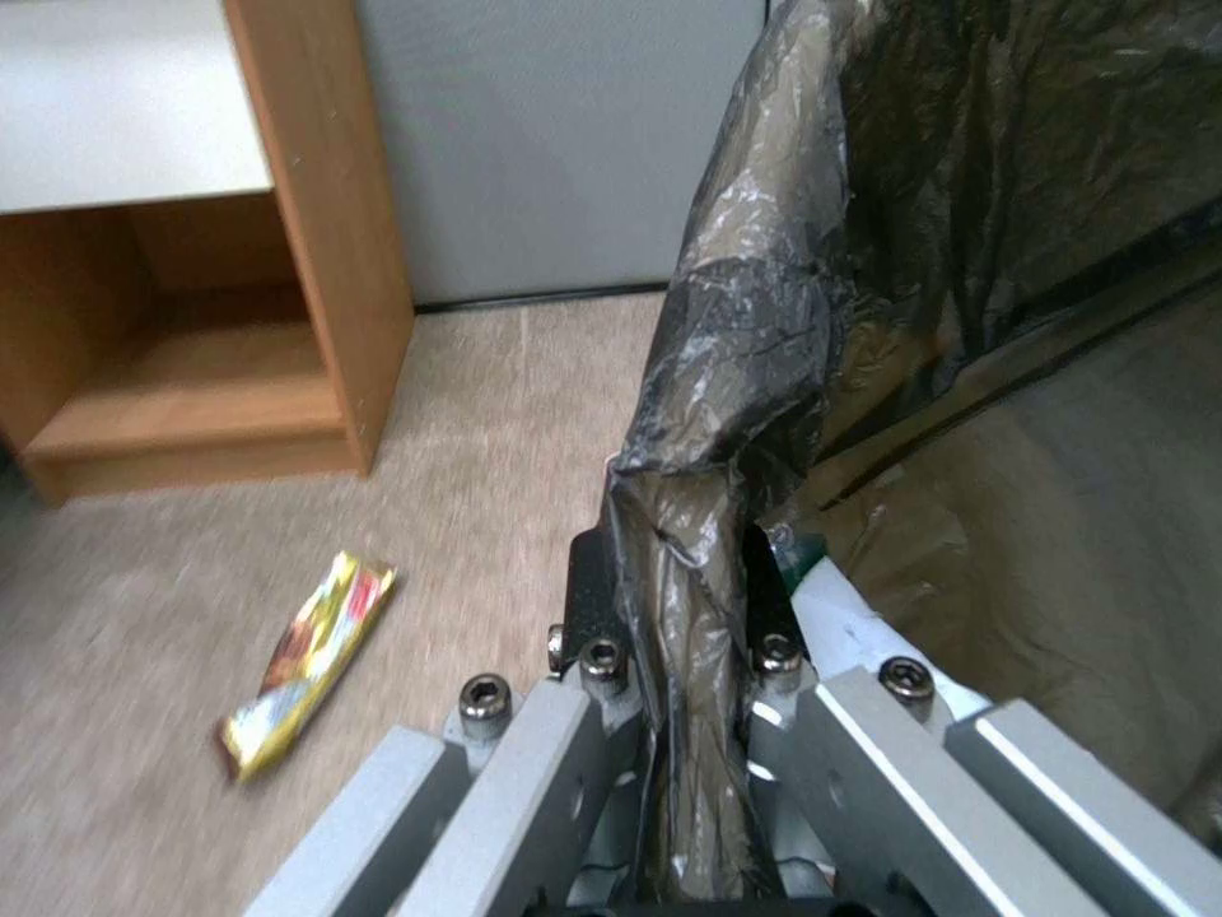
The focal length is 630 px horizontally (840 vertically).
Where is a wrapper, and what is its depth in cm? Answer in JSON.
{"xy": [337, 615], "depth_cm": 53.6}
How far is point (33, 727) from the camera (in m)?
0.495
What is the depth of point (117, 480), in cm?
66.7
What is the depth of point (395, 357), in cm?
76.8
